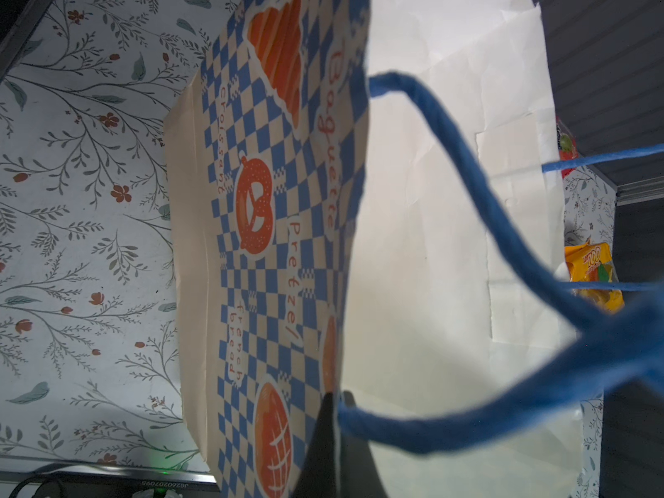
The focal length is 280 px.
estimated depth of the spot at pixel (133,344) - 29.8cm.
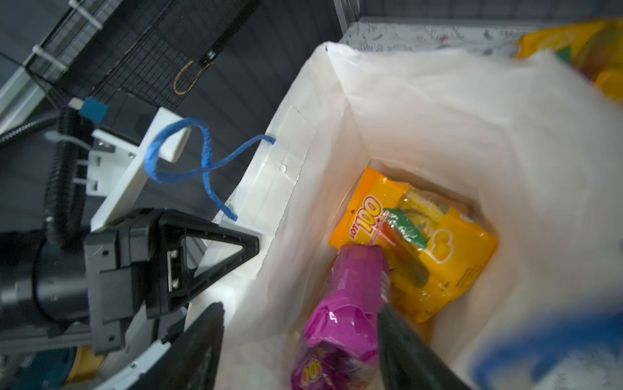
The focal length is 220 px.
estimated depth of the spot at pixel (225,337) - 19.9cm.
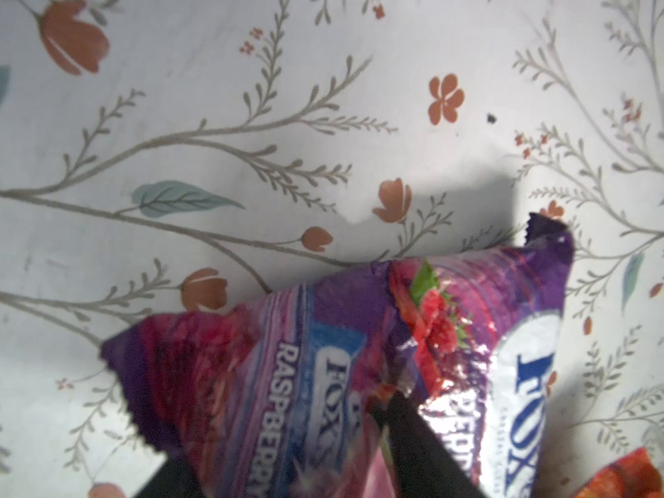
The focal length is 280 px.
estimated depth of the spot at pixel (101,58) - 7.1cm.
